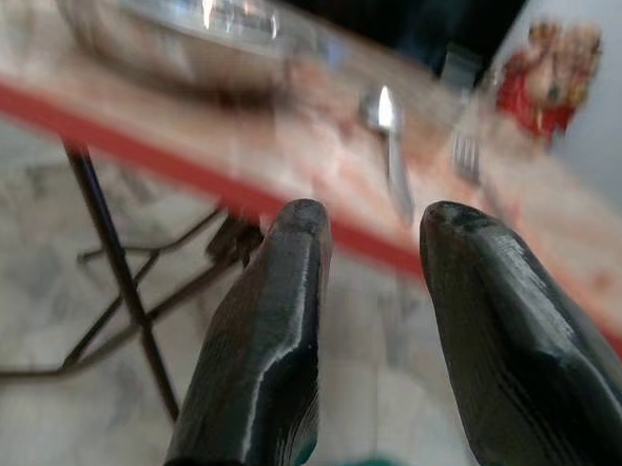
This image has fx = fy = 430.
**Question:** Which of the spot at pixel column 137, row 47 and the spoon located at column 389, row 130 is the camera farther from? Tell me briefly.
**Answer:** the spoon located at column 389, row 130

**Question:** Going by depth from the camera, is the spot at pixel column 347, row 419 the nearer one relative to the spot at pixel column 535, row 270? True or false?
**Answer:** False.

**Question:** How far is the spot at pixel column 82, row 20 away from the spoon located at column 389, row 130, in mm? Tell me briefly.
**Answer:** Close to 204 mm.

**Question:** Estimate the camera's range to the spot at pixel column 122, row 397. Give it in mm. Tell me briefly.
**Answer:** 892 mm.

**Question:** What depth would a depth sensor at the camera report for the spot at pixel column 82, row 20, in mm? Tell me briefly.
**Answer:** I'd estimate 211 mm.

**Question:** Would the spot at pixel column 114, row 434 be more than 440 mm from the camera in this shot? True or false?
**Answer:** True.

